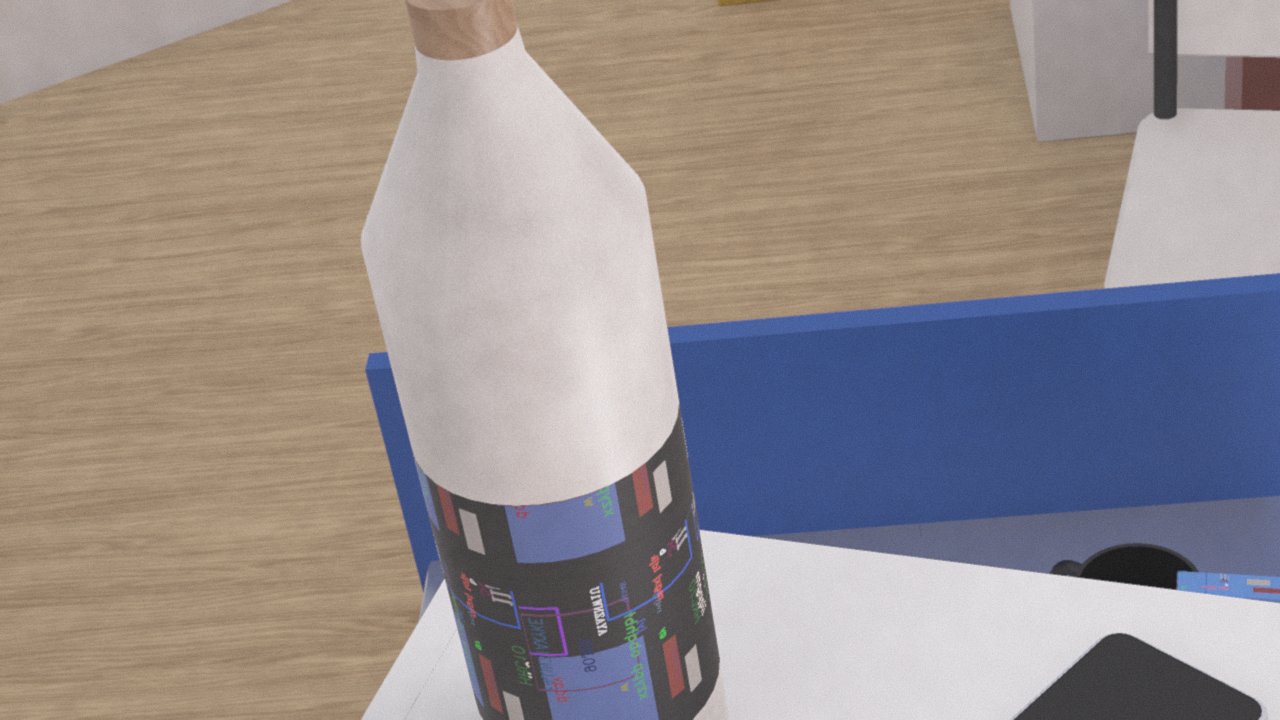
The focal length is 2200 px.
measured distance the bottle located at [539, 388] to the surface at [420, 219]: 62 mm.
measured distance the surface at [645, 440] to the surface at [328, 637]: 2201 mm.
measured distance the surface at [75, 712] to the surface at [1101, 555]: 1737 mm.
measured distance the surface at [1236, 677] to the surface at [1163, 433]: 772 mm.
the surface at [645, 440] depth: 686 mm.
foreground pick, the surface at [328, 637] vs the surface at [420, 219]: The surface at [420, 219].
